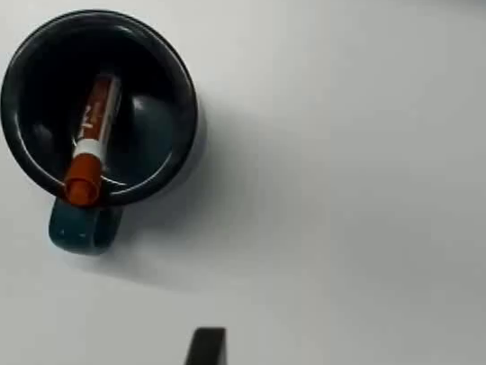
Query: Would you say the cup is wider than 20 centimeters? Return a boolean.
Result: False
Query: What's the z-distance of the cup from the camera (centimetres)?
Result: 36.6
